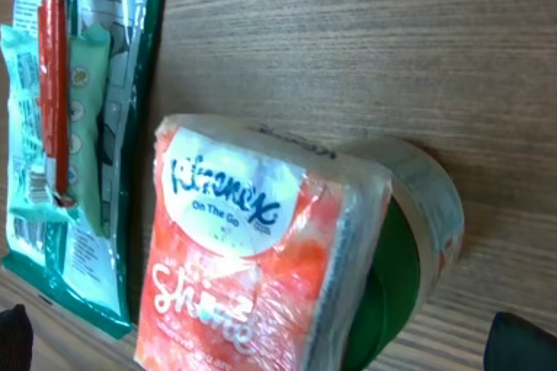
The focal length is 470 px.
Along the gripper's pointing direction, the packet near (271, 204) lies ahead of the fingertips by 1.5 cm.
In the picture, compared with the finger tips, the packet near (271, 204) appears higher.
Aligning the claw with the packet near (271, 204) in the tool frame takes 0.3 cm right and 2.2 cm up.
